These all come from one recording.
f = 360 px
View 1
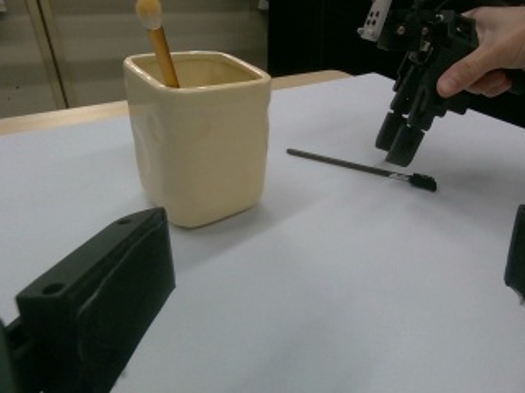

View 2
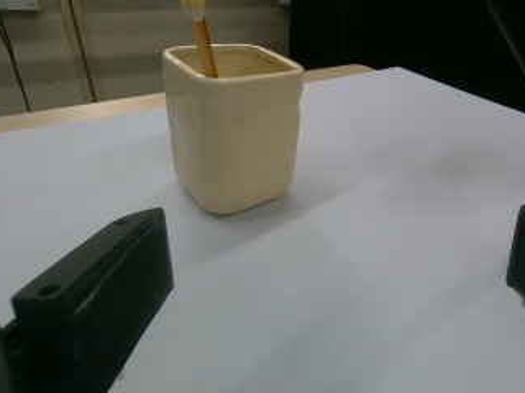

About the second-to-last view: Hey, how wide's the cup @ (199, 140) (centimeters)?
About 9.6 cm.

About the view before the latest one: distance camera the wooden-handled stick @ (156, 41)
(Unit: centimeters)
Estimated at 18.6 cm.

